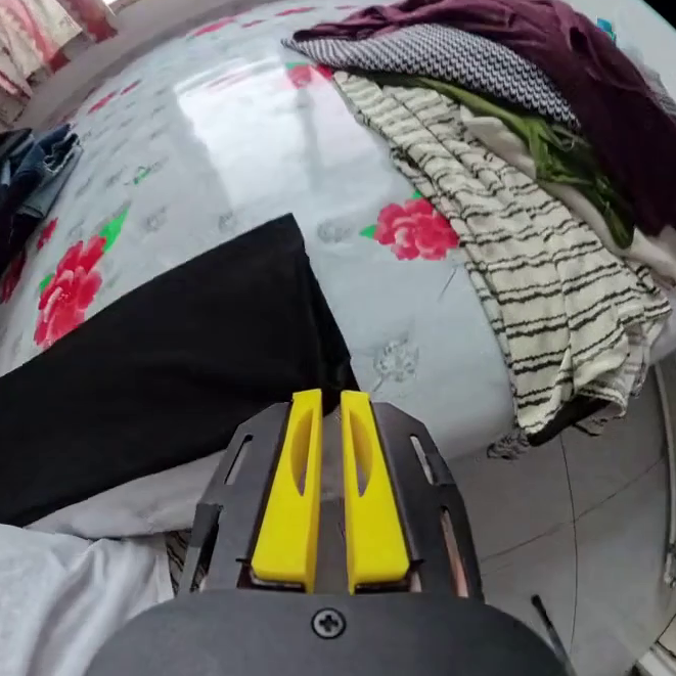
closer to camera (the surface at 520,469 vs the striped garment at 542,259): the striped garment at 542,259
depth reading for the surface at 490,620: 0.033 m
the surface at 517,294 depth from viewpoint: 0.226 m
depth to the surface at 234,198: 0.330 m
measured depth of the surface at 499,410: 0.225 m
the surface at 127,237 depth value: 0.345 m
